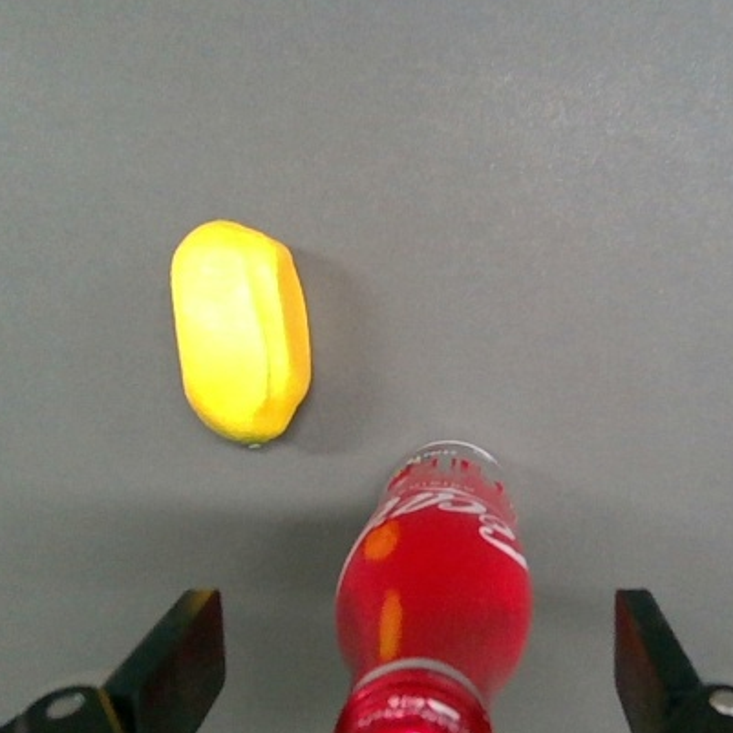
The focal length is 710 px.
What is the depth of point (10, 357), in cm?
28.3
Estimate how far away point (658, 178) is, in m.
0.279
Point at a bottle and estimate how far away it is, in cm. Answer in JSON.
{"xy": [435, 584], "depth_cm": 14.7}
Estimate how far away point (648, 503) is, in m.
0.288
